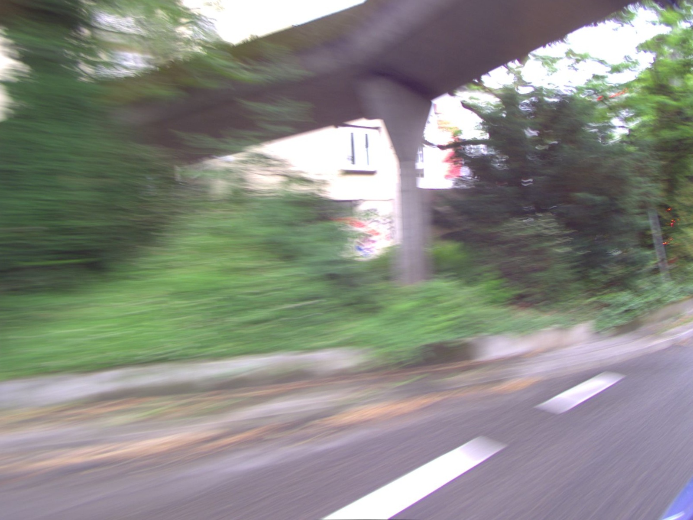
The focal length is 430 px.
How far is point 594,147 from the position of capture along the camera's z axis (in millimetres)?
8072

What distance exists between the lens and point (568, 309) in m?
7.48

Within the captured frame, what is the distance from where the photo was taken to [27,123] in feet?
14.7

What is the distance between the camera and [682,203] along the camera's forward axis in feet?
32.3

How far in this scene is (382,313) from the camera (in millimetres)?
5928

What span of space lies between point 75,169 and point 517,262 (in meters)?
7.06

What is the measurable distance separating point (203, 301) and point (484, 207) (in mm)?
5554

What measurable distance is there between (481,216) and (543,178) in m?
1.48

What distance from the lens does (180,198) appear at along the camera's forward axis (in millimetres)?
7268

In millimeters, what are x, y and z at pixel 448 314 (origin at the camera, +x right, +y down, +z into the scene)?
(1320, 675, 5508)

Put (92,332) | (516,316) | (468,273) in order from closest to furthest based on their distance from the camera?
1. (92,332)
2. (516,316)
3. (468,273)

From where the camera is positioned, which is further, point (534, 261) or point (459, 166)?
point (459, 166)

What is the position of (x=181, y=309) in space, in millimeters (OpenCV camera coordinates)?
(-1671, 484, 4458)

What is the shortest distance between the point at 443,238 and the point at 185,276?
6771 mm

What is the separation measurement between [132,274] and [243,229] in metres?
1.39

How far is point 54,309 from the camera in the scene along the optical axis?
452 centimetres

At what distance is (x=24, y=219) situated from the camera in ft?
14.9

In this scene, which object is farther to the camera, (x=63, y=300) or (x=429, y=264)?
(x=429, y=264)

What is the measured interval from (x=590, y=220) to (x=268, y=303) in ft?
21.0

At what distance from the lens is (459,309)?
5.74 meters

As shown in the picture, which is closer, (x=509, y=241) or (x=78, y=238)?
(x=78, y=238)

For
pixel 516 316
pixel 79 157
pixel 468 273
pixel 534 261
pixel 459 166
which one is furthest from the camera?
pixel 459 166

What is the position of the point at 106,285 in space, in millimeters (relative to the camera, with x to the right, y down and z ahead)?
(-2708, 277, 5009)
